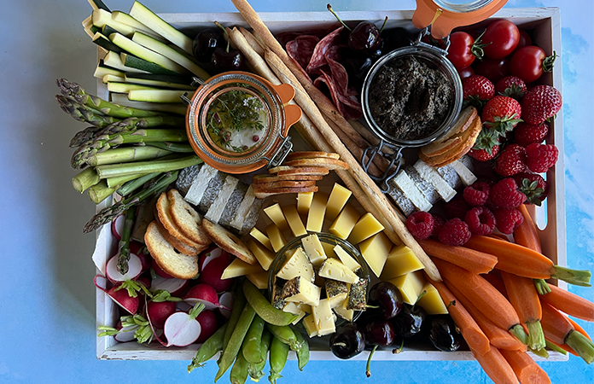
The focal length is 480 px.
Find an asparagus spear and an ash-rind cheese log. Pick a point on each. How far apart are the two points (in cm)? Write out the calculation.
Asparagus spear: at (100, 101), depth ≈ 37.5 cm
Ash-rind cheese log: at (220, 197), depth ≈ 41.4 cm
Offset across the image ≈ 11.5 cm
Depth offset = 41.4 - 37.5 = 3.9 cm
Total distance = sqrt(offset across the image^2 + depth offset^2) = sqrt(11.5^2 + 3.9^2) = 12.1 cm
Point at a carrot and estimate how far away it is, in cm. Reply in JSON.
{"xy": [526, 261], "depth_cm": 39.2}
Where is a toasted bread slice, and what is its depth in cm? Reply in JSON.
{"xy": [169, 255], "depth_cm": 40.9}
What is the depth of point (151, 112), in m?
0.402
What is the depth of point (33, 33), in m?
0.449
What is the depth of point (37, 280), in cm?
45.9
